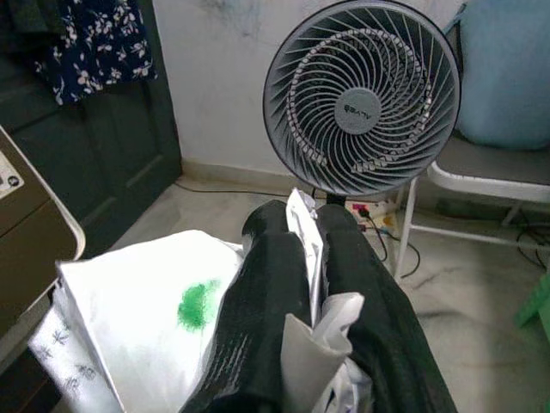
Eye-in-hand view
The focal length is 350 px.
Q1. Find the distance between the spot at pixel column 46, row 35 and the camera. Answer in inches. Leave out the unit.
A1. 32.6

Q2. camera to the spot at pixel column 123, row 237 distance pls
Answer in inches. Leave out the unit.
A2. 49.2

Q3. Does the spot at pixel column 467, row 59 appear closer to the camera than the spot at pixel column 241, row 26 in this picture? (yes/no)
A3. yes

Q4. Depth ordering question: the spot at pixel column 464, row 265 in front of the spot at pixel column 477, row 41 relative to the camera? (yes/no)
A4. no

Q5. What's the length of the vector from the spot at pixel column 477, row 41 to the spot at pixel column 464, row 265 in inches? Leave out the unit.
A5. 26.4

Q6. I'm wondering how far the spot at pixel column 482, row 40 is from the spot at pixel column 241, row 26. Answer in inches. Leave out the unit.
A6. 29.8

